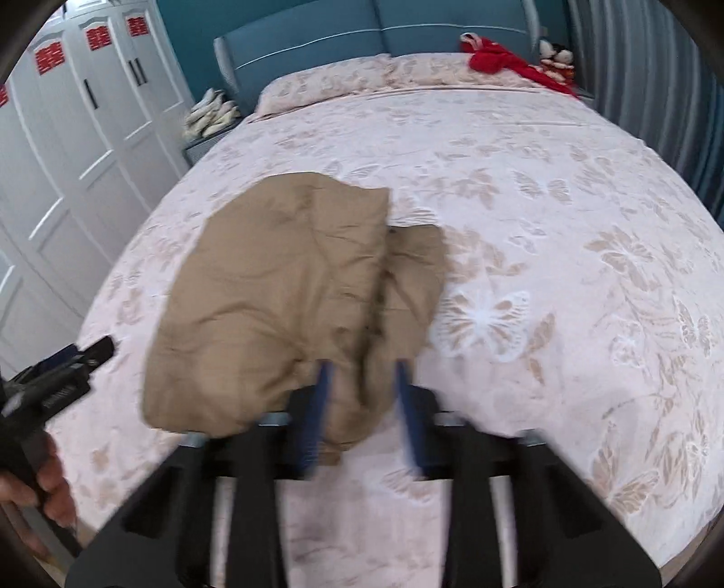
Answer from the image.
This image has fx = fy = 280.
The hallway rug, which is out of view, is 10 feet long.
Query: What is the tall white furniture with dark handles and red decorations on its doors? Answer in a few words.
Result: A white wardrobe
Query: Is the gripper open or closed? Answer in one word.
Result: Open
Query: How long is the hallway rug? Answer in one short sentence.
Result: The hallway rug is 10 feet long.
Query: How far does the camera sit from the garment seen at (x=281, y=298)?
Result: That's 21.5 cm.
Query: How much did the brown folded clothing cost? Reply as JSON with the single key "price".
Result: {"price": "can't tell from the photo"}
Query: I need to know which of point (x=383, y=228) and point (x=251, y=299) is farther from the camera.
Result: Point (x=383, y=228).
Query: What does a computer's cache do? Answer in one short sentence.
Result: A cache keeps frequently used data close at hand so it can be accessed faster.
